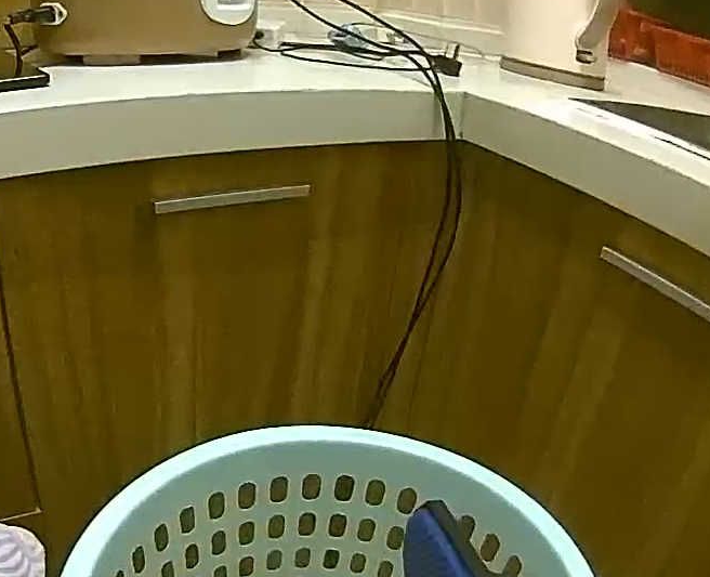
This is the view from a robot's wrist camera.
* **sensor-to-basket located at [305, 498] distance:** 40.5 centimeters
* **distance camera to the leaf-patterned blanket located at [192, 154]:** leaf-patterned blanket not found
